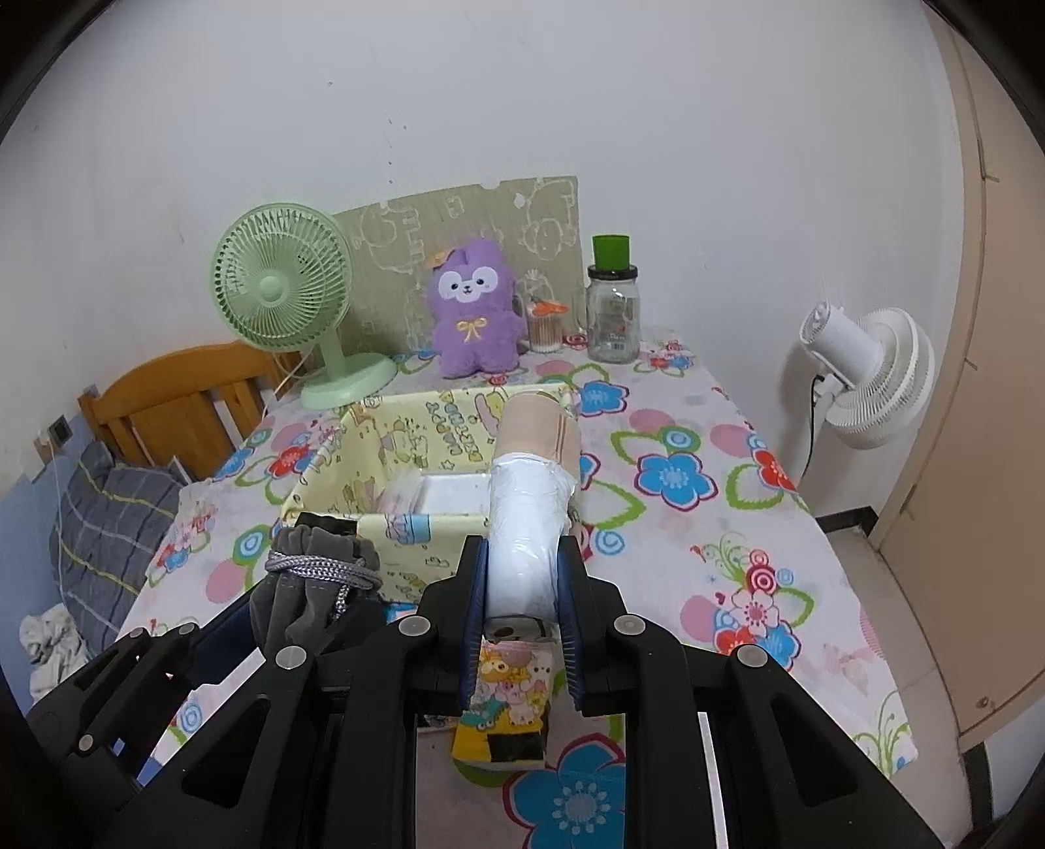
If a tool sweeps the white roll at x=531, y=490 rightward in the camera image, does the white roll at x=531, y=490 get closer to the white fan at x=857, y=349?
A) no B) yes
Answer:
B
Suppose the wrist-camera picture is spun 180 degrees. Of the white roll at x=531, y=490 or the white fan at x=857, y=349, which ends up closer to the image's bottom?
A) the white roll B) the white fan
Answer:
B
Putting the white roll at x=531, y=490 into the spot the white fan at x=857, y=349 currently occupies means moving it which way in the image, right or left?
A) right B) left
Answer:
A
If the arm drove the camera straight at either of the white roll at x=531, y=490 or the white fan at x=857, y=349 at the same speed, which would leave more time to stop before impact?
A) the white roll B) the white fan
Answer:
B
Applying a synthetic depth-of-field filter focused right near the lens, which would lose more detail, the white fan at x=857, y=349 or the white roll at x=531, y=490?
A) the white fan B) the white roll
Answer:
A
